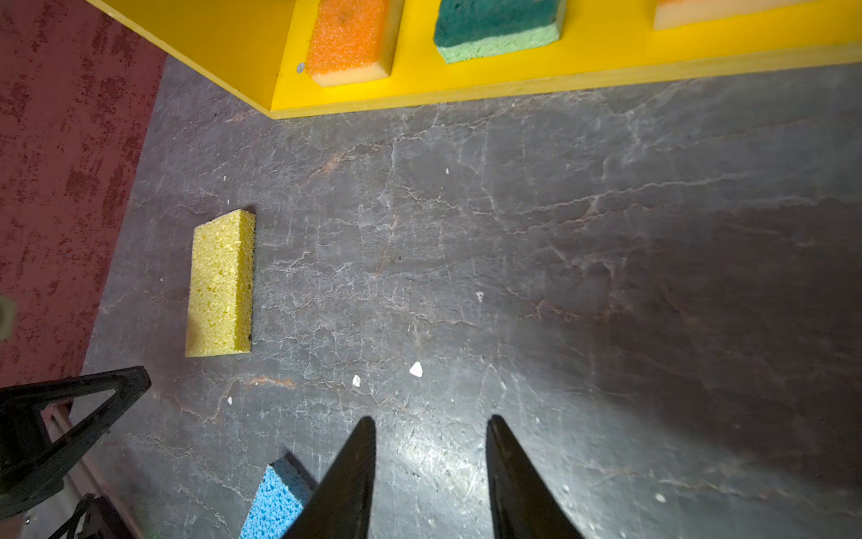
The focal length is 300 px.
- The orange sponge @ [354, 36], relative to the gripper: left side or right side?
= left
- What is the separation between the fingertips and the yellow sponge @ [222, 248] in metres? Roughly is fine. Number only.
= 0.27
- In which lateral direction, left or right, does the green sponge @ [480, 27] sit relative to the gripper?
= right
- How much approach distance remains between the fingertips and the orange sponge @ [354, 36] in metres? Roughly is fine. Number only.
= 0.20
